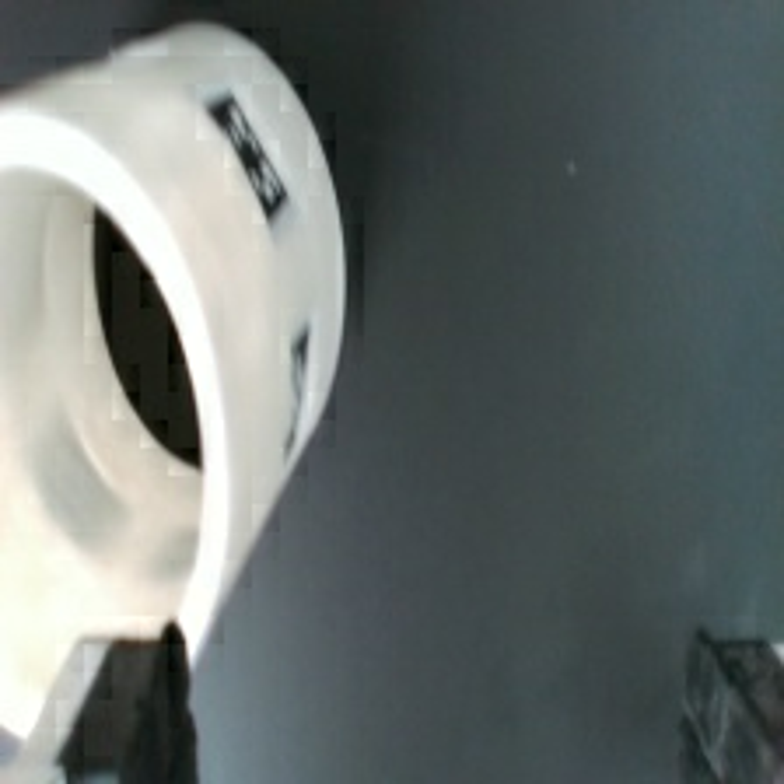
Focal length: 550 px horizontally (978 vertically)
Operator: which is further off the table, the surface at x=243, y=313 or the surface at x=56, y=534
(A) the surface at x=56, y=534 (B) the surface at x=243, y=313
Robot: B
